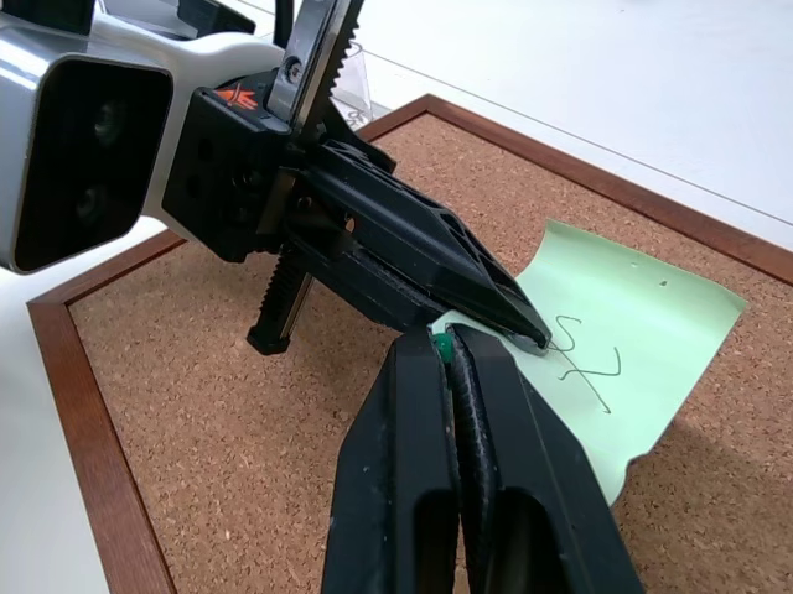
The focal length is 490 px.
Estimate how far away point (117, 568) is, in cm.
16.5
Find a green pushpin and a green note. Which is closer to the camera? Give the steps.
Green pushpin: pixel (438, 340), depth ≈ 9.4 cm
Green note: pixel (632, 333), depth ≈ 12.1 cm
Comparison: 9.4 < 12.1
Closer to the camera: green pushpin
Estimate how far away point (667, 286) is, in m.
0.131
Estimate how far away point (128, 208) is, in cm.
11.6
